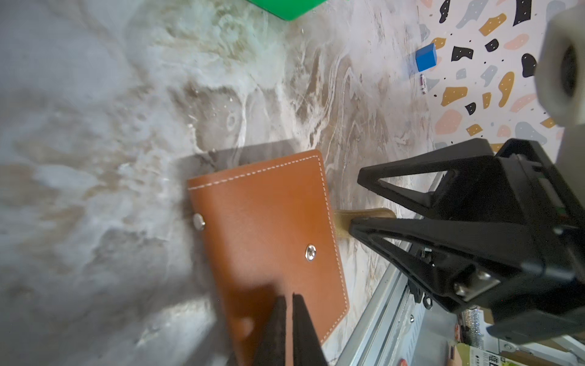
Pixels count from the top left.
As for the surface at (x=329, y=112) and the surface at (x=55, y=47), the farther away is the surface at (x=329, y=112).
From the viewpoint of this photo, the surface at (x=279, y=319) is 7.8 cm away.
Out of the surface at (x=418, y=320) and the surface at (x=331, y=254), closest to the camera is the surface at (x=331, y=254).
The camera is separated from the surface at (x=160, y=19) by 8.4 cm.
